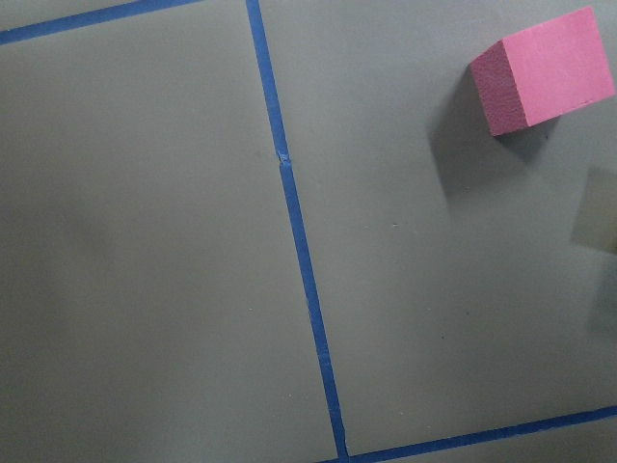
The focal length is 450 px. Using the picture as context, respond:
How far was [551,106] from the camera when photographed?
0.957ft

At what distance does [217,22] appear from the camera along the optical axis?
0.345 metres

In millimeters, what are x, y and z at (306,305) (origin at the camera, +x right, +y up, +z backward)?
(-2, -58, -368)

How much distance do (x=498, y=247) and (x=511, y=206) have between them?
0.034 metres

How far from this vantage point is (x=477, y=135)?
35.4 centimetres

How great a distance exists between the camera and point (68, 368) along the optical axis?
1.226 feet

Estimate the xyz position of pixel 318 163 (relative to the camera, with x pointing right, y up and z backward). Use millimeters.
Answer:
(8, 56, -356)

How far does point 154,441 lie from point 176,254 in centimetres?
16.2

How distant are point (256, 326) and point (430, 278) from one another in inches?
5.81

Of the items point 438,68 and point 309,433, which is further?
point 309,433

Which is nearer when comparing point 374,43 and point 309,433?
point 374,43

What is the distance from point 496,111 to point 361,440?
285mm

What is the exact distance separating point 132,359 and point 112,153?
0.169 metres

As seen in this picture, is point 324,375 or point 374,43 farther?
point 324,375

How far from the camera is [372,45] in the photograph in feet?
1.137

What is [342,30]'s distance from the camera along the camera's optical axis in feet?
1.133

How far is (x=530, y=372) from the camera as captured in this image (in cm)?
37.4

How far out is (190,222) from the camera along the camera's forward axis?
0.361m

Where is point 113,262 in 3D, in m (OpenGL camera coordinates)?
(-0.159, -0.023, -0.364)

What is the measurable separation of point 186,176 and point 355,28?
6.86 inches

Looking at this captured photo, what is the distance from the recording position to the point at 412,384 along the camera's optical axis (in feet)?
1.230
